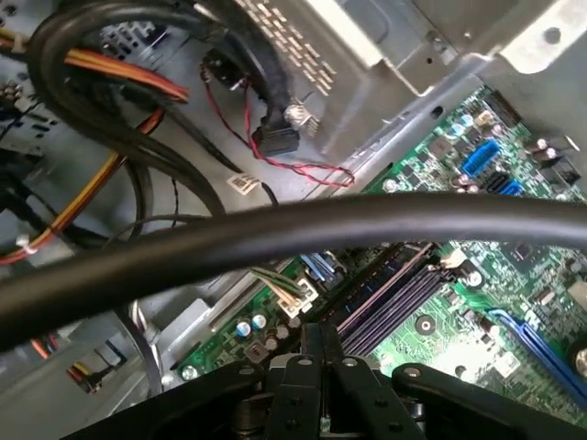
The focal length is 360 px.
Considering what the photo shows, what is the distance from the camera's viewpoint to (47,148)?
0.695 ft

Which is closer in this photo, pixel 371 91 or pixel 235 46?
pixel 371 91

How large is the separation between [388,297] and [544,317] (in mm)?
95

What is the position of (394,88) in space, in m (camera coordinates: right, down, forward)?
(0.022, -0.030, 0.079)

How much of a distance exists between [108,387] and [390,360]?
14.8cm

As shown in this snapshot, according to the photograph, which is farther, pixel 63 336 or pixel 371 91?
pixel 63 336

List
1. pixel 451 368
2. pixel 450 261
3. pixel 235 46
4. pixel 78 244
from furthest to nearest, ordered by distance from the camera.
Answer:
1. pixel 451 368
2. pixel 450 261
3. pixel 78 244
4. pixel 235 46

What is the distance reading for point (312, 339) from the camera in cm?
14.0

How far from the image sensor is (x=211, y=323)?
0.703 ft

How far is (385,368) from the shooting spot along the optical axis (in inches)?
8.27

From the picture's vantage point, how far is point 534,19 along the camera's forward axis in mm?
62

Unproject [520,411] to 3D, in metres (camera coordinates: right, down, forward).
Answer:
(0.054, 0.044, 0.085)

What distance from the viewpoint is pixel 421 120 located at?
0.704 feet

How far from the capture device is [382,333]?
204 mm

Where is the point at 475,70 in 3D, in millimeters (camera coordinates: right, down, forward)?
(34, -29, 67)

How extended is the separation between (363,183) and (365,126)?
10.3 cm

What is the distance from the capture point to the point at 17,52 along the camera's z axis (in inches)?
5.36

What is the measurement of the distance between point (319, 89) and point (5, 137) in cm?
16.4

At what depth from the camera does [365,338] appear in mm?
203

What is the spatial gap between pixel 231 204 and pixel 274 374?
4.85 inches

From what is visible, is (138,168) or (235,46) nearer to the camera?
(235,46)

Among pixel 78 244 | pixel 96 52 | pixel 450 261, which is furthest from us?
pixel 450 261
